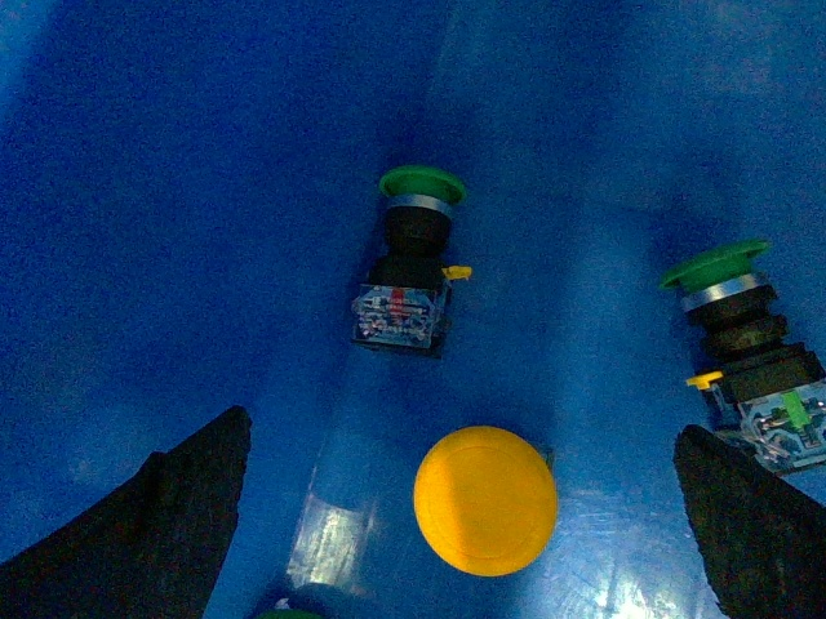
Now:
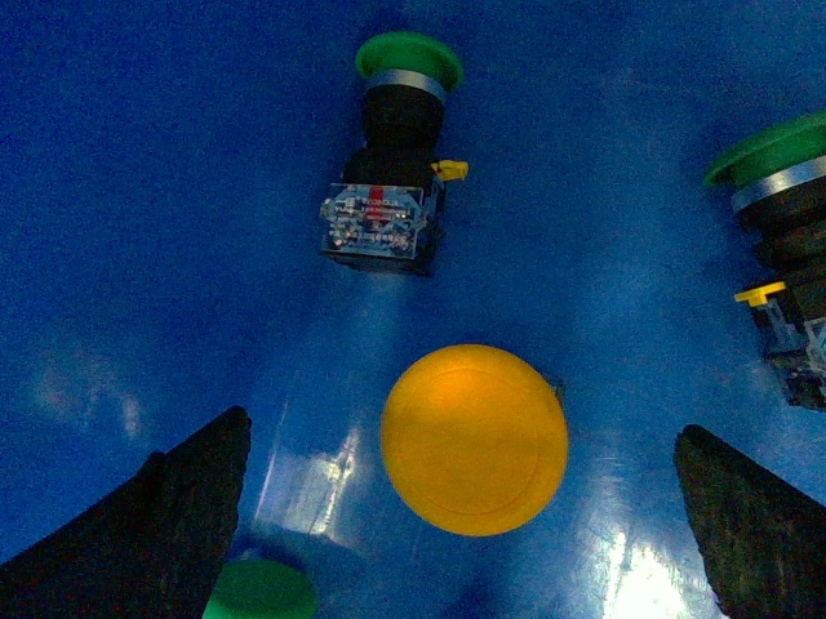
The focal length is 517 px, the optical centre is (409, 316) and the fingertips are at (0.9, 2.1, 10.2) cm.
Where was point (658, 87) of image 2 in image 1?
[622, 205]
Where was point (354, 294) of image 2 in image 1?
[378, 377]
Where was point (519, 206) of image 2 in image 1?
[512, 302]
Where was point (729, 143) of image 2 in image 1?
[678, 256]
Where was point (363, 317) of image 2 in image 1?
[384, 396]
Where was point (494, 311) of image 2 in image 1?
[494, 391]
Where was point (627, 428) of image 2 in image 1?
[607, 489]
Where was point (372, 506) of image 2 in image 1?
[390, 560]
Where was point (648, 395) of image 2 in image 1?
[623, 460]
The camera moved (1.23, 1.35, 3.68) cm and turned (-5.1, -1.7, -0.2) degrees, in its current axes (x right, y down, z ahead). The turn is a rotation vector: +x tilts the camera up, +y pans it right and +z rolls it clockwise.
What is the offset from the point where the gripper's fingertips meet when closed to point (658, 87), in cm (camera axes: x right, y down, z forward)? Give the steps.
Match in image 1: (622, 205)
Lens distortion: small
Corrected for the turn = (622, 205) rotated by (5.1, 1.7, 0.2) degrees = (646, 155)
Parallax in y = 155 − 87 = 68 px
Pixels from centre = 155 − 316 = -161 px
Depth = (focal length × move down − pixels from centre × move ahead) / parallax = (517 × 1.35 − (-161) × 3.68) / 68 = (697.95 − (-592.48)) / 68 = 1290.43 / 68 = 19.0 cm
Right of the camera ≈ 9.3 cm
Down from the camera ≈ -8.5 cm
From the fingertips = (right, down, depth) − fingertips = (9.3, -8.5, 19.0) − (0.9, 2.1, 10.2) = (8.4, -10.6, 8.8) cm
If I closed now, would that point be between the fingertips? no
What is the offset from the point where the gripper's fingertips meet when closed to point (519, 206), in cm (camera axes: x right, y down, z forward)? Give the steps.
Match in image 1: (512, 302)
Lens distortion: small
Corrected for the turn = (512, 302) rotated by (5.1, 1.7, 0.2) degrees = (529, 256)
Parallax in y = 256 − 206 = 50 px
Pixels from centre = 256 − 316 = -60 px
Depth = (focal length × move down − pixels from centre × move ahead) / parallax = (517 × 1.35 − (-60) × 3.68) / 50 = (697.95 − (-220.8)) / 50 = 918.75 / 50 = 18.4 cm
Right of the camera = (x − centre x) × depth / focal length = (519 − 409) × 18.4 / 517 = 3.9 cm
Down from the camera = (y − centre y) × depth / focal length = (206 − 316) × 18.4 / 517 = -3.9 cm
From the fingertips = (right, down, depth) − fingertips = (3.9, -3.9, 18.4) − (0.9, 2.1, 10.2) = (3.0, -6.0, 8.2) cm
If I closed now, would that point be between the fingertips? no
